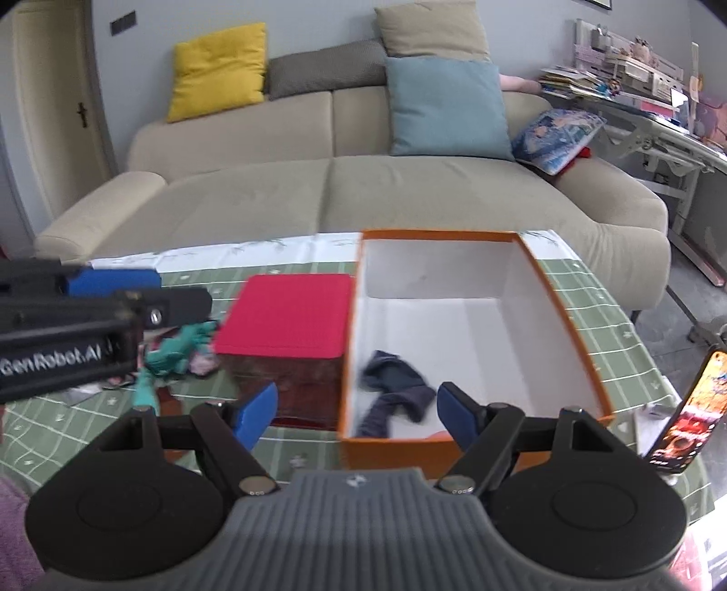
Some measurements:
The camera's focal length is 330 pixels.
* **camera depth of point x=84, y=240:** 77.7 cm.
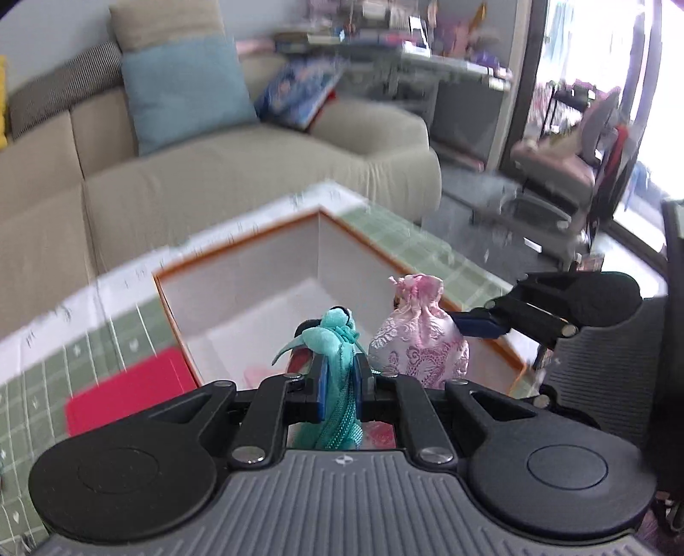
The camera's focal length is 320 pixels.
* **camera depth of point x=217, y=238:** 50.9 cm.
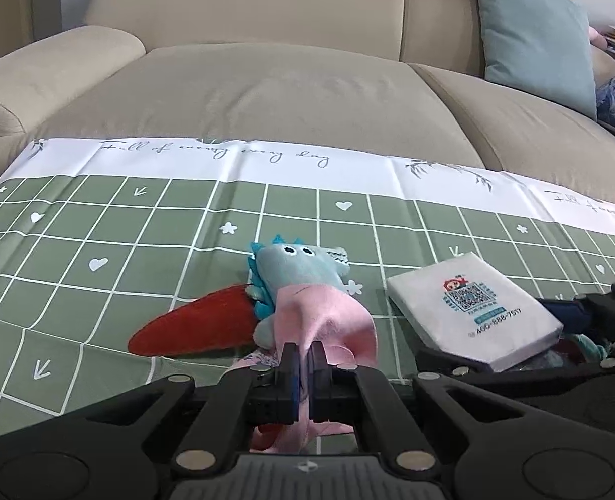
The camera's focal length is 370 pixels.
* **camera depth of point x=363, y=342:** 15.6 cm.
